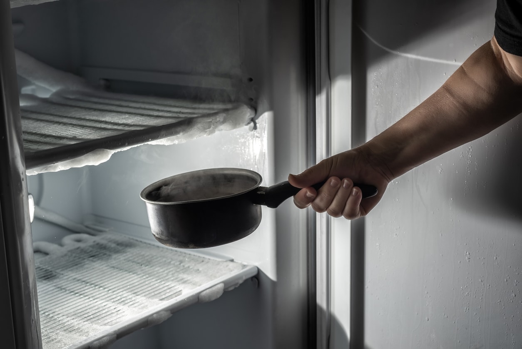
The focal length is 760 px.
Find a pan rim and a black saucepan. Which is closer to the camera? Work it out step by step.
Pan rim: at (209, 170), depth ~ 110.4 cm
Black saucepan: at (213, 206), depth ~ 97.5 cm
Comparison: 97.5 < 110.4
Answer: black saucepan
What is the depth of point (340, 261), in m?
1.20
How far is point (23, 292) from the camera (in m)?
0.86
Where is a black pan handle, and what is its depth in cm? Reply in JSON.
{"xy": [290, 191], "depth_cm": 100.4}
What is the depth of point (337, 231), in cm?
119.5
